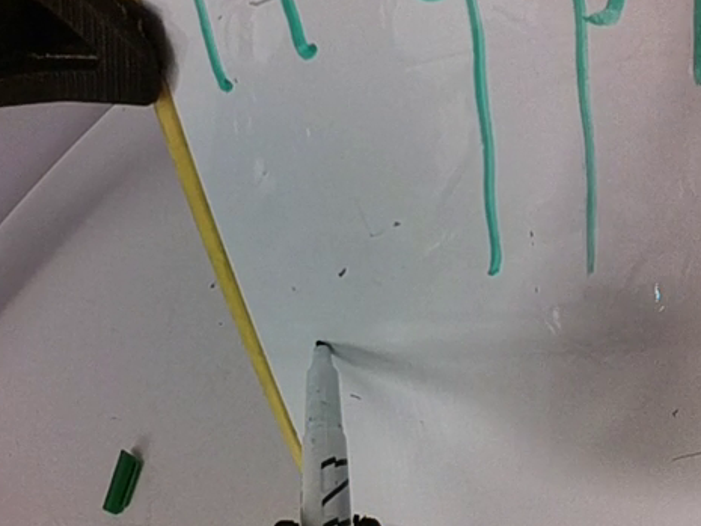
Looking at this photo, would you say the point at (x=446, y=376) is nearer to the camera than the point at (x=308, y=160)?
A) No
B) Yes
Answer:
A)
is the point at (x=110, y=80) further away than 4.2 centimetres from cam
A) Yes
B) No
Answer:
A)
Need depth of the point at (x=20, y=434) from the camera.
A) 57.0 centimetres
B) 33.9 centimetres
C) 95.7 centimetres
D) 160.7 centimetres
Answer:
B)
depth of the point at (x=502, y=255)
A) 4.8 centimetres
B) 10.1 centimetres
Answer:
B)
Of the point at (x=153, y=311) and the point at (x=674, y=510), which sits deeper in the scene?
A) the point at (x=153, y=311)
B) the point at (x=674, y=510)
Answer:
A)
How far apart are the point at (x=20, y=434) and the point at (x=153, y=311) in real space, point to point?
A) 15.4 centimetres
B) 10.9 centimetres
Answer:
A)
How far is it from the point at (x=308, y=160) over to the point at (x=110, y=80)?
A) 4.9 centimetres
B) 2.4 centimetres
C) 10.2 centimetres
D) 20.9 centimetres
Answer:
A)
